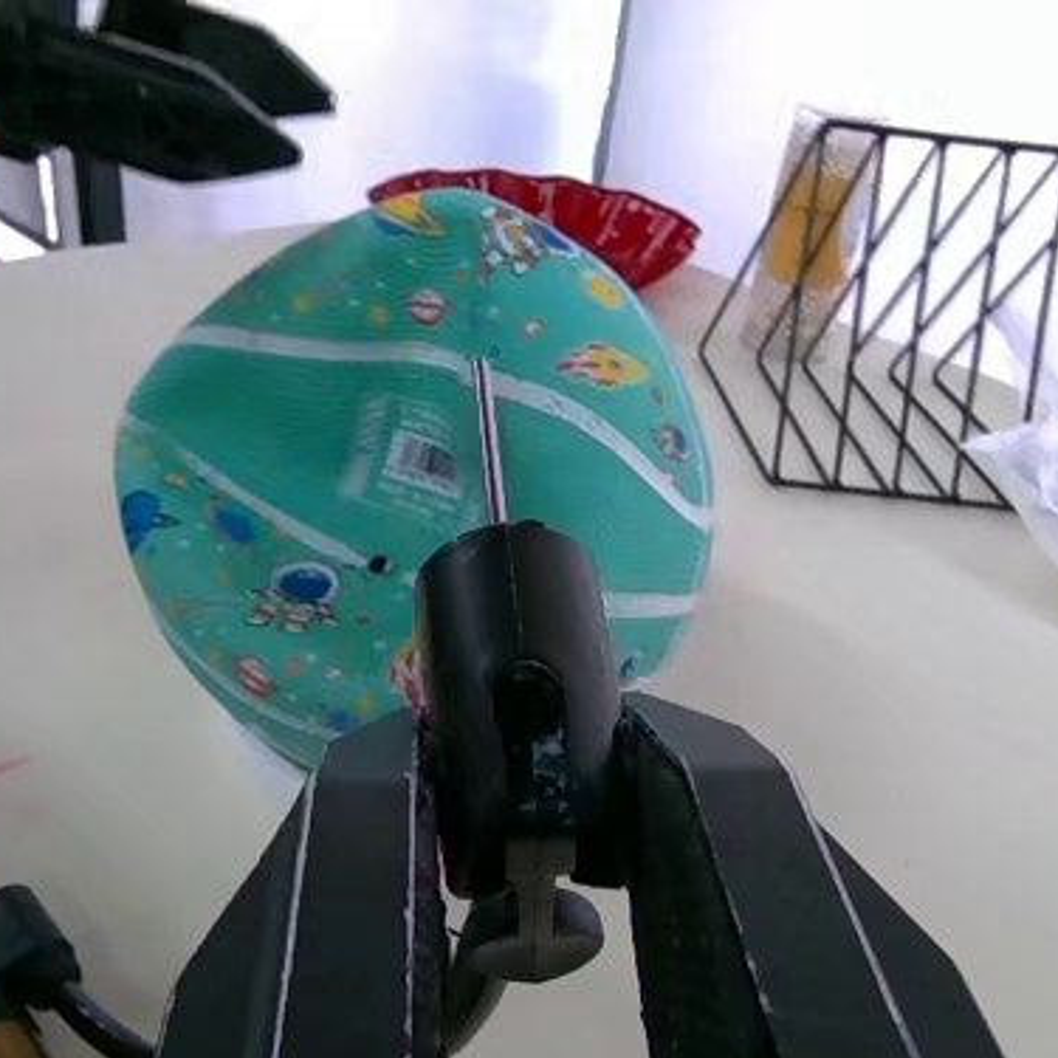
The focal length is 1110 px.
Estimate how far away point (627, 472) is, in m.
0.26
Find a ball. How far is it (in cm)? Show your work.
Position in the image: (356, 537)
Edges: (124, 544), (691, 392)
Size in the image = √((691 - 124)² + (544 - 392)²) = 587 px
Actual size ≈ 15.9 cm
Distance = focal length · actual size / size in the image = 1110 · 15.9 / 587 = 30.1 cm
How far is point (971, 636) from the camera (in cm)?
44.5
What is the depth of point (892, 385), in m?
0.67
